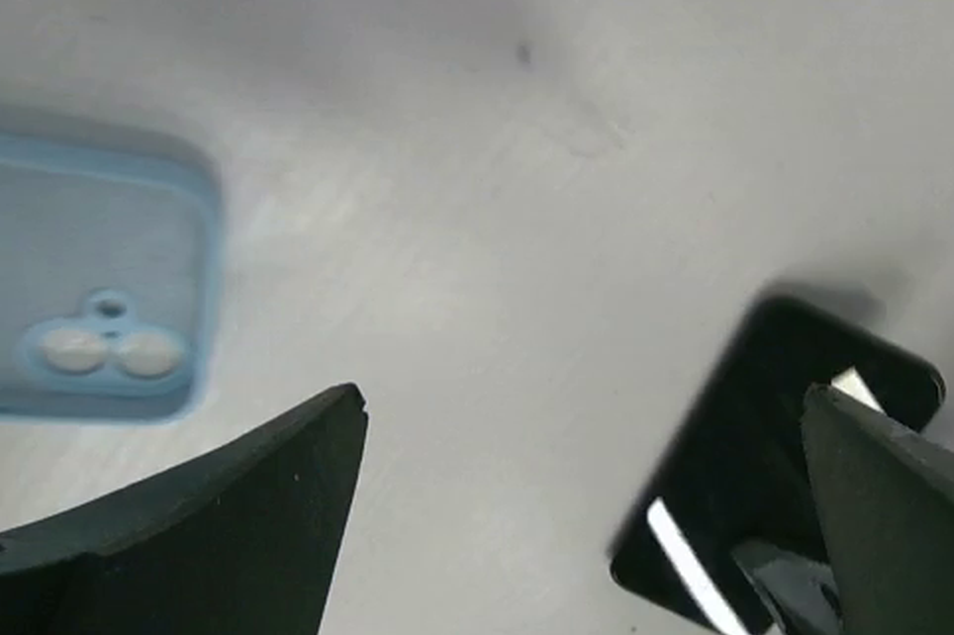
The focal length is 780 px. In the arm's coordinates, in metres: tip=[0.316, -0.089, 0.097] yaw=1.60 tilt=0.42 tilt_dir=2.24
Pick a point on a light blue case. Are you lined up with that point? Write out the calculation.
Light blue case: at (86, 248)
Going straight down, the gripper lands at: (483, 205)
Error right in the image ≈ -0.098 m
Error up in the image ≈ 0.004 m
Image right, in the arm's axes = (cos(yaw), sin(yaw)) = (cos(1.60), sin(1.60)) = (-0.029, 1.000)
Image up, in the arm's axes = (-sin(yaw), cos(yaw)) = (-1.000, -0.029)
Move = error right × image right + error up × image up = -0.098 × (-0.029, 1.000) + 0.004 × (-1.000, -0.029) = (-0.001, -0.098) m
New position = tip + move = (0.316, -0.089) + (-0.001, -0.098) = (0.315, -0.187) m
Distance to move = √((-0.001)² + (-0.098)²) = 0.098 m
Lined up (within 0.02 m)? 0.098 ≥ 0.02, so no
